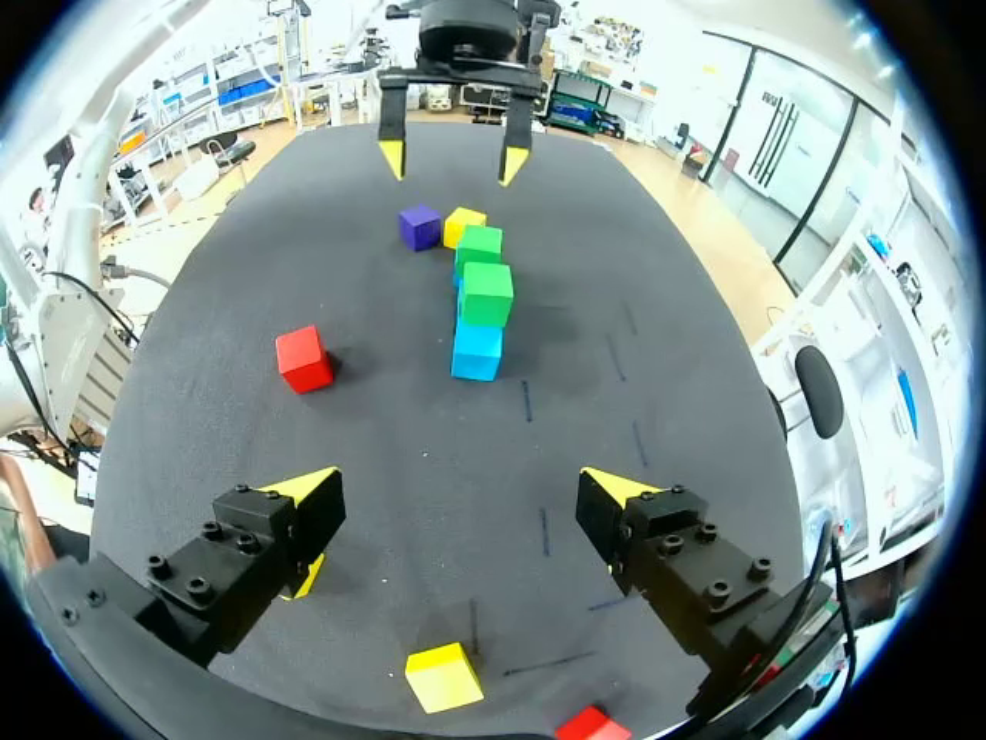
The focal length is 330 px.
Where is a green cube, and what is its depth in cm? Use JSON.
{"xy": [484, 296], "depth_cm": 19.1}
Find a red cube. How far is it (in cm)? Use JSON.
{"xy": [302, 361], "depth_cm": 18.5}
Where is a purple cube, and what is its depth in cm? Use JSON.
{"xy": [419, 222], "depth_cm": 27.4}
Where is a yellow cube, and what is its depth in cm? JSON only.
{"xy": [464, 216], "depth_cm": 28.6}
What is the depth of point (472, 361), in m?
0.21
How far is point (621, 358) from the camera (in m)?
0.25
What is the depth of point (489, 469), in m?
0.19
